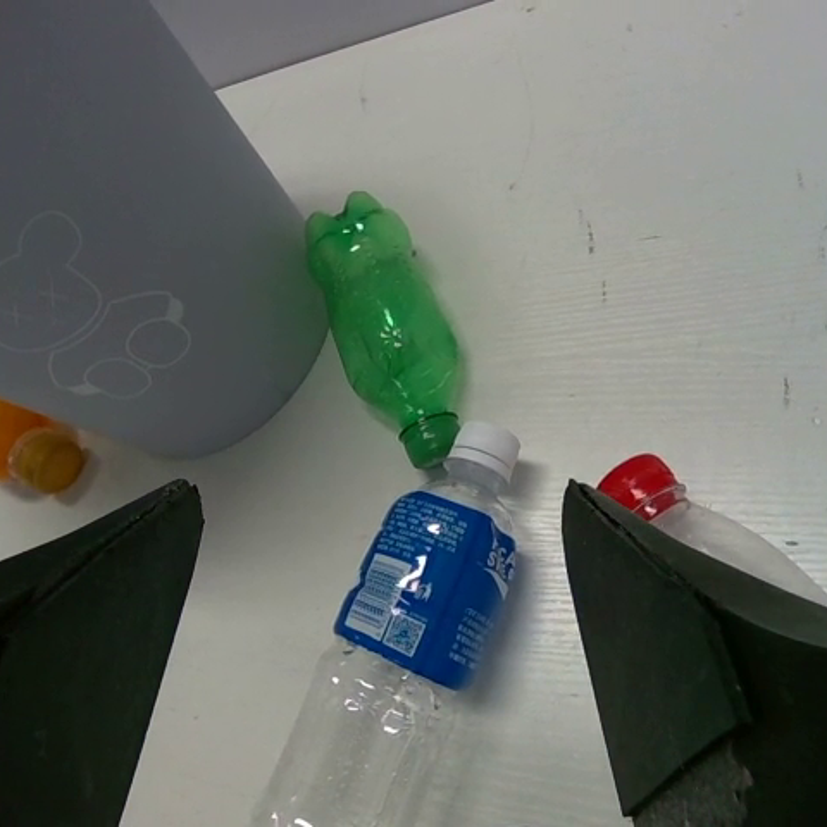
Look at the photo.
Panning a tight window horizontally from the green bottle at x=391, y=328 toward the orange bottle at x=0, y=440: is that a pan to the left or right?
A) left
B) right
A) left
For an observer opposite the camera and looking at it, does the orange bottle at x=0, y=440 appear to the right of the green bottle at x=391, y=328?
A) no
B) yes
B) yes
